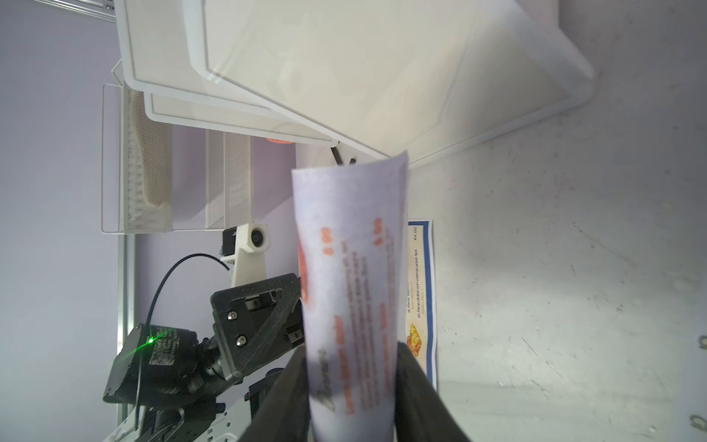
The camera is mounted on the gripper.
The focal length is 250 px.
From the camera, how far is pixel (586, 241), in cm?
14.9 cm

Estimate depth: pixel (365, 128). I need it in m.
0.222 m

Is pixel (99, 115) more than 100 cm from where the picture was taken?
no

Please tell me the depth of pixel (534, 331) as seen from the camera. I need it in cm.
17.5 cm

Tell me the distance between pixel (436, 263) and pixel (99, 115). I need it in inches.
31.0 in

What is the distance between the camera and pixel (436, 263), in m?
0.255 m

